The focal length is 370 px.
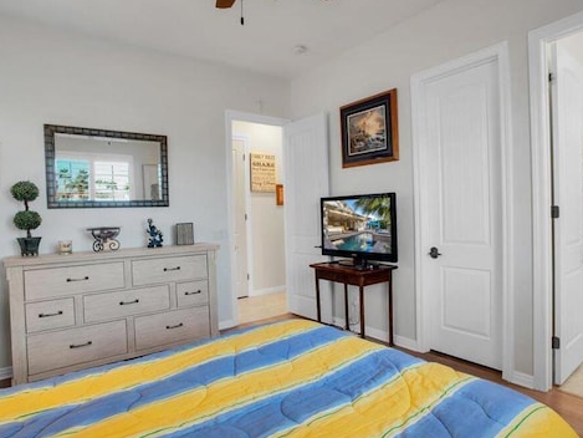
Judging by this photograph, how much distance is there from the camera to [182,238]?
367 cm

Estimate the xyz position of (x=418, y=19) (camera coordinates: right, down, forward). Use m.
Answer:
(1.06, -1.65, 2.96)

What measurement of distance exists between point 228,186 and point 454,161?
2.35m

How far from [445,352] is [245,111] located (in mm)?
3200

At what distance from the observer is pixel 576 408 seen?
2.05m

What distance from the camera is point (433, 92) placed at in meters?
2.90

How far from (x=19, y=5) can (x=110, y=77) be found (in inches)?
29.3

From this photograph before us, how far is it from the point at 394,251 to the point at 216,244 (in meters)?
1.74

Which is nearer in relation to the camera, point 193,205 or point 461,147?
point 461,147

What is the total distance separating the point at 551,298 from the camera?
2.26 m

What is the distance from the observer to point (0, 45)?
305 cm

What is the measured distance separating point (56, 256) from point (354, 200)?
239 centimetres

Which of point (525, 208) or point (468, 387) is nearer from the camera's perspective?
point (468, 387)

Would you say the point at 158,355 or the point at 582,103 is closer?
the point at 158,355

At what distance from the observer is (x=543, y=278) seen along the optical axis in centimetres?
222

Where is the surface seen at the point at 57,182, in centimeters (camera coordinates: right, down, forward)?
(-194, -31, 324)

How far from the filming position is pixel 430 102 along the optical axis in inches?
115

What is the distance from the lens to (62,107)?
3.27 m

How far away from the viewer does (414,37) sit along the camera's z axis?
300 cm

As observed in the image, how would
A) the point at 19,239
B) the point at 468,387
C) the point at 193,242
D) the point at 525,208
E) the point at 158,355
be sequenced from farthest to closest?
1. the point at 193,242
2. the point at 19,239
3. the point at 525,208
4. the point at 158,355
5. the point at 468,387

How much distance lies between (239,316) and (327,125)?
2.44 m

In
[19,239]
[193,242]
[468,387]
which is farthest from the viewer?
[193,242]

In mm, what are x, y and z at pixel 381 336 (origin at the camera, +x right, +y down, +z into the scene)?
(860, 1119, 3409)
